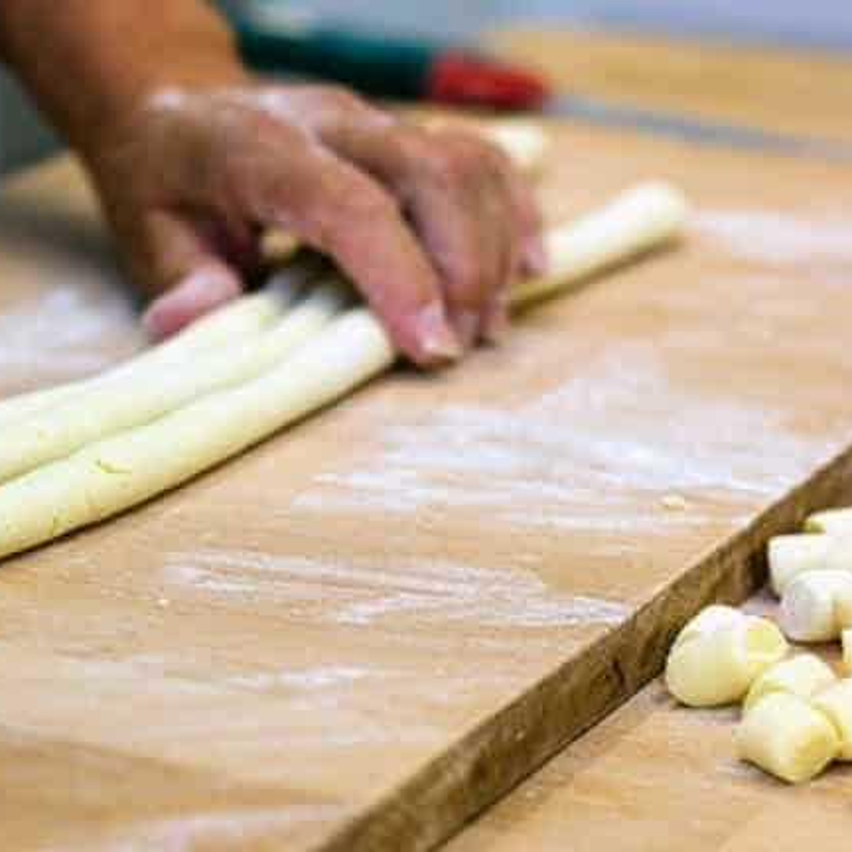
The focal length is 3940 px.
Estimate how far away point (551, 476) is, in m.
0.992
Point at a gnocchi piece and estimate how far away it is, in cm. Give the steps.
Location: (724, 661)
Edge pixels: (669, 689), (781, 634)
Span in the image = √((781 − 669)² + (689 − 634)²) = 125 px
True span ≈ 2.8 cm
Distance = focal length × true span / span in the image = 3940 × 2.8 / 125 = 88.3 cm
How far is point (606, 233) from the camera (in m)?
1.166
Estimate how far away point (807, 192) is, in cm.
126.2
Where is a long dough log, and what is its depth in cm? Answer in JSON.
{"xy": [125, 450], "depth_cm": 96.8}
